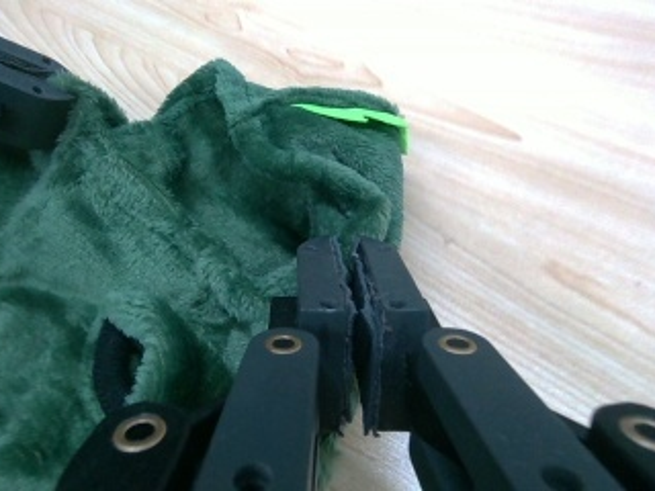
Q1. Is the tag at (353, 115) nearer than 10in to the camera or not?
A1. yep

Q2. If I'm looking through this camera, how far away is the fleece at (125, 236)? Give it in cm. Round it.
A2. 13cm

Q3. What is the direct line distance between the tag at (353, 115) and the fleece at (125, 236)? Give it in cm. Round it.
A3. 8cm

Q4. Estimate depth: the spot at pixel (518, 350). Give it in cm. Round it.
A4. 15cm

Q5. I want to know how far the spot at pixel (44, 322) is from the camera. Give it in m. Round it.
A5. 0.13m

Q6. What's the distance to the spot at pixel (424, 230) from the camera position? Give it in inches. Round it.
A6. 7in

